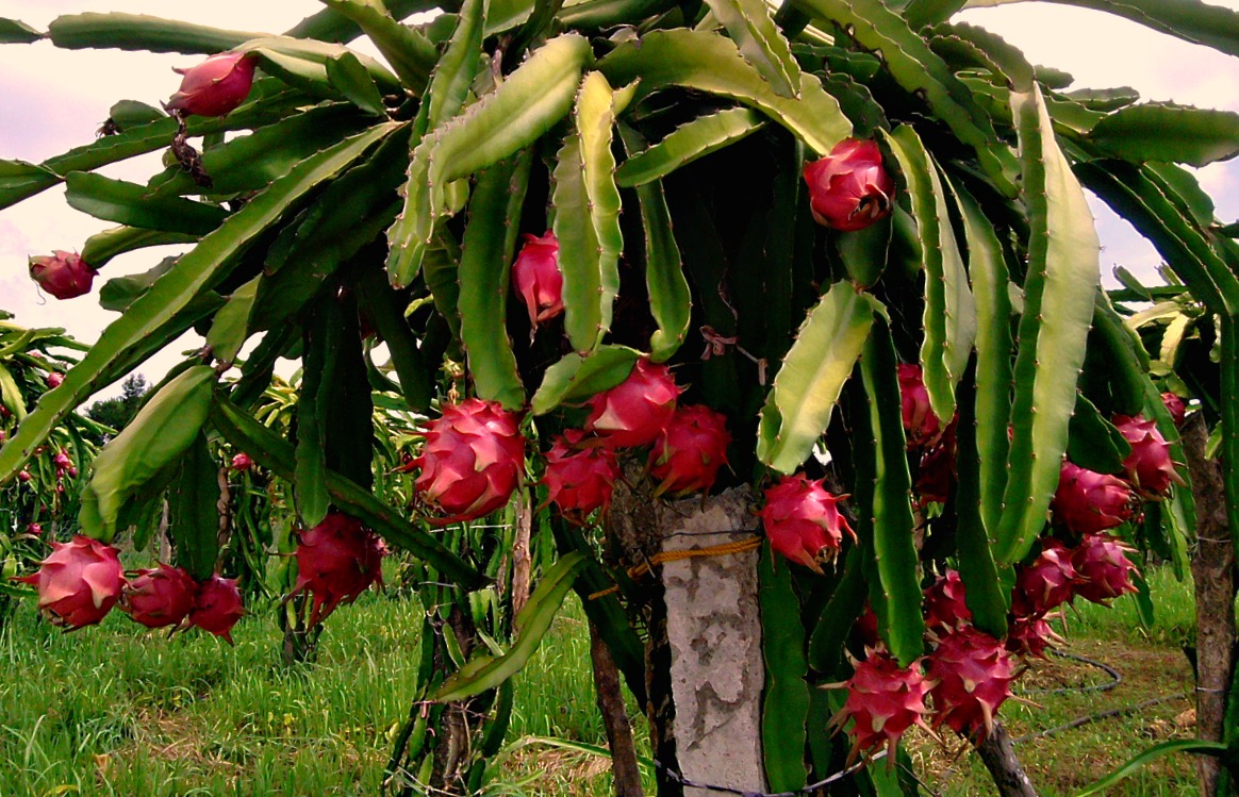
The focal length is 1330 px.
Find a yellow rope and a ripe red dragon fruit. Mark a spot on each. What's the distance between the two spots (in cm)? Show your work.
Yellow rope: pixel (684, 554), depth ≈ 127.5 cm
Ripe red dragon fruit: pixel (469, 460), depth ≈ 106.5 cm
Gap across the image ≈ 20.8 cm
Depth gap = 127.5 − 106.5 = 21.0 cm
Straight-line distance = √(gap across the image² + depth gap²) = √(20.8² + 21.0²) = 29.6 cm
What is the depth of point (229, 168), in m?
1.24
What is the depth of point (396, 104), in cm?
130.6
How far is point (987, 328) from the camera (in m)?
1.10
